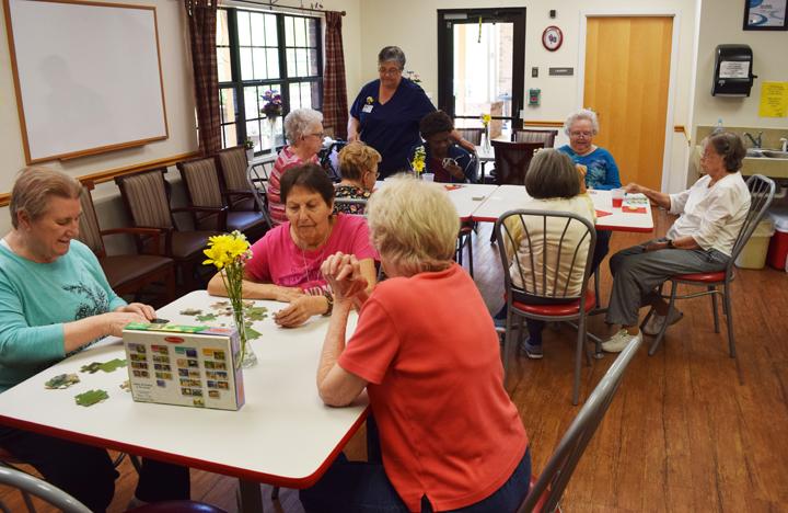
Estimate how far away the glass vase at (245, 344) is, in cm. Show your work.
Edge pixels: (239, 301), (250, 367)
True size ~ 17.5 cm
Size in pixels = sqrt((250 - 239)**2 + (367 - 301)**2) = 67 px
Focal length ~ 700 px
Distance = focal length * true size / size in pixels = 700 * 17.5 / 67 = 182.8 cm
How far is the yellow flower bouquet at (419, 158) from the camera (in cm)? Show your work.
Edge pixels: (419, 145), (418, 176)
True size ~ 17.8 cm
Size in pixels = sqrt((419 - 418)**2 + (176 - 145)**2) = 31 px
Distance = focal length * true size / size in pixels = 700 * 17.8 / 31 = 401.9 cm
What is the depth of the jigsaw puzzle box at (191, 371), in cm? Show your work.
Edge pixels: (126, 364), (241, 364)
True size ~ 26.9 cm
Size in pixels = 241 - 126 = 115 px
Distance = focal length * true size / size in pixels = 700 * 26.9 / 115 = 163.7 cm
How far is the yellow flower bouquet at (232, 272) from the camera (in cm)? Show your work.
Edge pixels: (236, 230), (243, 366)
True size ~ 34.6 cm
Size in pixels = sqrt((243 - 236)**2 + (366 - 230)**2) = 136 px
Distance = focal length * true size / size in pixels = 700 * 34.6 / 136 = 178.1 cm
